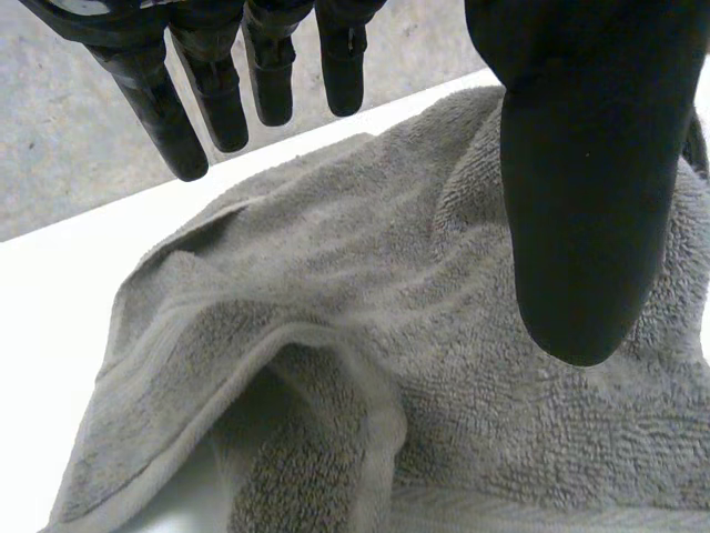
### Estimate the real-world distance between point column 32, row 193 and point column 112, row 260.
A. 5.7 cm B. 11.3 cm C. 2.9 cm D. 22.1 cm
D

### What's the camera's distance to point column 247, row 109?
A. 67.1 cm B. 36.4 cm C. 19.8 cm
A

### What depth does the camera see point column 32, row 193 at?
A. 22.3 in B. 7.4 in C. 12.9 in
A

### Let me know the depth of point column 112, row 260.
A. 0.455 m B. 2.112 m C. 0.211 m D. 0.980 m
A

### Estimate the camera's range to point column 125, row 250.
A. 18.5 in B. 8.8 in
A

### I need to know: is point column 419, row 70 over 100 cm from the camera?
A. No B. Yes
A

